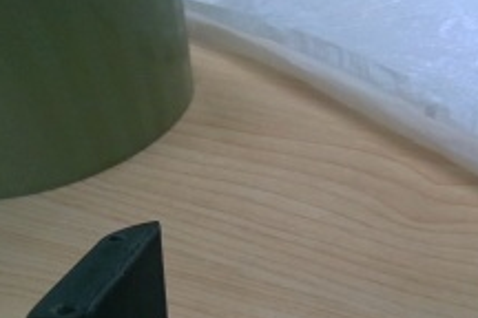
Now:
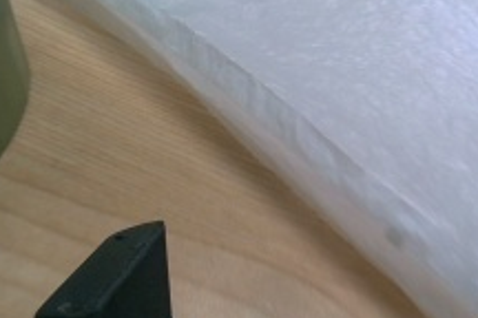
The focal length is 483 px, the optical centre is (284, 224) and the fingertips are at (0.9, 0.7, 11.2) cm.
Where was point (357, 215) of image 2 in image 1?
[409, 109]
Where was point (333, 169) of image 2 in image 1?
[391, 84]
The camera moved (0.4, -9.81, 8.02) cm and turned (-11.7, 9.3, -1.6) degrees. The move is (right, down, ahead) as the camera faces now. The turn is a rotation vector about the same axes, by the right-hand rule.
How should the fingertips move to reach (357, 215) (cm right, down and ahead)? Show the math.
Match in image 1: (409, 109)
Lens distortion: small
Without the rotation = (409, 109) rotated by (11.7, -9.3, 1.6) degrees = (338, 6)
Shift in y = 6 − 215 = -209 px
Pixels from centre = 6 − 224 = -218 px
Depth = (focal length × move down − pixels from centre × move ahead) / shift = (483 × (-9.81) − (-218) × 8.02) / (-209) = (-4738.23 − (-1748.36)) / (-209) = -2989.87 / (-209) = 14.3 cm
Right of the camera = (x − centre x) × depth / focal length = (357 − 284) × 14.3 / 483 = 2.2 cm
Down from the camera = (y − centre y) × depth / focal length = (215 − 224) × 14.3 / 483 = -0.3 cm
From the fingertips = (right, down, depth) − fingertips = (2.2, -0.3, 14.3) − (0.9, 0.7, 11.2) = (1.3, -1.0, 3.1) cm
Between the fingers? no
